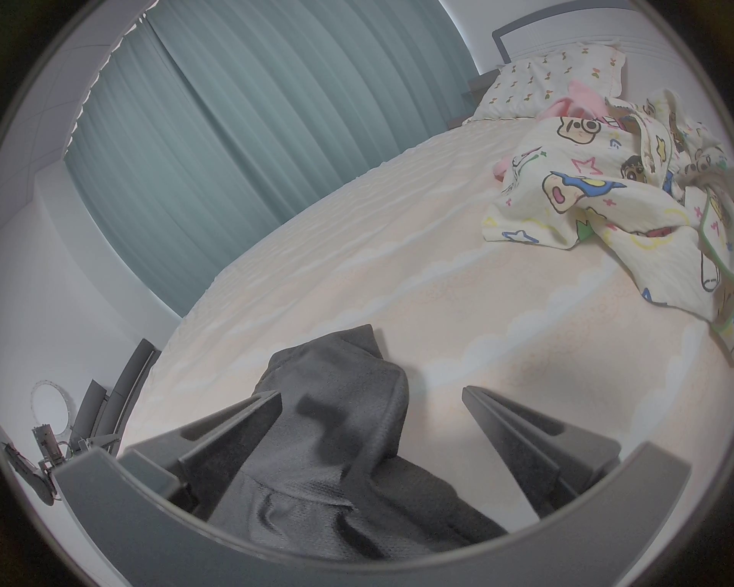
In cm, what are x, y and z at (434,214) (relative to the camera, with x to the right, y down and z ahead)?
(8.1, -9.5, 22.1)

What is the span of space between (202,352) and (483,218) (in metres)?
0.485

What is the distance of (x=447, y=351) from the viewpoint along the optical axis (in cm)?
10.6

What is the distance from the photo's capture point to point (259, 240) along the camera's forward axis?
1.334 meters

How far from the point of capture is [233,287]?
52.8cm

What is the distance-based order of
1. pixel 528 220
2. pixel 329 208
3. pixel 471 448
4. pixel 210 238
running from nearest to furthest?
pixel 471 448, pixel 528 220, pixel 329 208, pixel 210 238

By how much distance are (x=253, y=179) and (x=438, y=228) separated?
1.363 meters

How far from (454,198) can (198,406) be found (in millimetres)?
429

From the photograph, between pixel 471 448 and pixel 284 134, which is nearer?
pixel 471 448

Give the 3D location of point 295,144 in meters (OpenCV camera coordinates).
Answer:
(-0.425, -0.888, 0.973)

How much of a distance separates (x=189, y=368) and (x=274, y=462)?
0.367m

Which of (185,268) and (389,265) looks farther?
(185,268)

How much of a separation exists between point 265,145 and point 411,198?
1.208 meters

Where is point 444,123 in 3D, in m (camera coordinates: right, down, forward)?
(0.494, -1.076, 0.966)

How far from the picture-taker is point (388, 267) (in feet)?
0.625

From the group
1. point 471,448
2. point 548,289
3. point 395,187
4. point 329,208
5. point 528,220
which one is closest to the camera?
point 471,448

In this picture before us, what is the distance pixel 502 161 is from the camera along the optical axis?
19.1 centimetres

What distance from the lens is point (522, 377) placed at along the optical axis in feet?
0.247

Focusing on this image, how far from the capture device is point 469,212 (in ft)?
0.617

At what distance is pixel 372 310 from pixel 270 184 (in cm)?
133.8

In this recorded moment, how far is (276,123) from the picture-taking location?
2.873 feet

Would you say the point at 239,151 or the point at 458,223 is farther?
the point at 239,151

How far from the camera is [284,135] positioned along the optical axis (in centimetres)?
93.2
